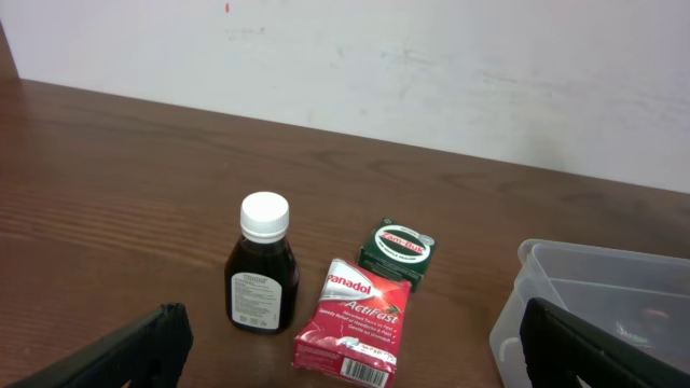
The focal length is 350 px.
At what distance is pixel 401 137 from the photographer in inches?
24.05

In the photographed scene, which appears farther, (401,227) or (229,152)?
(229,152)

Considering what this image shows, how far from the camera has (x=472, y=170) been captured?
22.79 inches

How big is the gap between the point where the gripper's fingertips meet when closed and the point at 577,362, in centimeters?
5.4

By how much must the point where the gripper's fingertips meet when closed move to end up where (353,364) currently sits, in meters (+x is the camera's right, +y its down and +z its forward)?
(0.005, 0.080, 0.138)

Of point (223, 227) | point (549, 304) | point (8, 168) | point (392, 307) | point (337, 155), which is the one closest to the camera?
point (549, 304)

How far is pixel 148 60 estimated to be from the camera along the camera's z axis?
56.4 cm

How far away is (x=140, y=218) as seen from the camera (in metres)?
0.354

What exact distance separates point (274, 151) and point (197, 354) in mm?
325

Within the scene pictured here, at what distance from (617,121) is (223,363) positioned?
67.5 centimetres

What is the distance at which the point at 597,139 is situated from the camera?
59.5 cm

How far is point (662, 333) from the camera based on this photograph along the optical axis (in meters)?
0.295

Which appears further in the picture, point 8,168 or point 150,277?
point 8,168

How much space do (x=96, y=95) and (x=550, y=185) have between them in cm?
77.7

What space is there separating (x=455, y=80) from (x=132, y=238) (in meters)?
0.493

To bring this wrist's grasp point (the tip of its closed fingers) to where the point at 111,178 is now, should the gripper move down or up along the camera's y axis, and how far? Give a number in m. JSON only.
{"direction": "up", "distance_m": 0.053}

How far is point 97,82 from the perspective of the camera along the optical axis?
588mm

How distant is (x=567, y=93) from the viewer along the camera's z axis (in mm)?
557

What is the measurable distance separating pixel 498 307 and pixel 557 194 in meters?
0.317

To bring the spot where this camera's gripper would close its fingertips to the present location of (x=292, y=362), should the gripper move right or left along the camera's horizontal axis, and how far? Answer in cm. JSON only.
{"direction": "left", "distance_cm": 3.9}

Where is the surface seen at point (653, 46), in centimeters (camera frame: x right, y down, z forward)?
(45.7, -22.0, 51.7)

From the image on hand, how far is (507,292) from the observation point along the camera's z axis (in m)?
0.353

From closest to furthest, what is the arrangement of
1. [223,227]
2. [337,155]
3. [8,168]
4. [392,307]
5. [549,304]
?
1. [549,304]
2. [392,307]
3. [223,227]
4. [8,168]
5. [337,155]

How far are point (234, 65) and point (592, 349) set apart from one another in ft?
1.948

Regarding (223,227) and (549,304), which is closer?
(549,304)

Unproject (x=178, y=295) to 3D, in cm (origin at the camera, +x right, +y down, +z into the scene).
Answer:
(-13.8, 8.3, 28.4)

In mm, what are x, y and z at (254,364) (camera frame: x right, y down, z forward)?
(-66, 121, 247)
